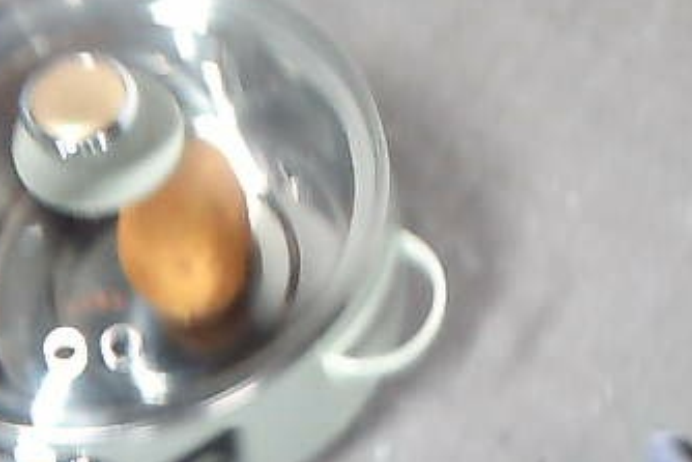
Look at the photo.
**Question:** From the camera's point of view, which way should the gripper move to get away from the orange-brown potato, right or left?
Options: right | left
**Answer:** right

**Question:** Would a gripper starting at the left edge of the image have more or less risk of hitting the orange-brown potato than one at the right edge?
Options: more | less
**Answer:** more

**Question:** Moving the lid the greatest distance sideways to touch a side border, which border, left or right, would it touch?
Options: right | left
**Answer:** right

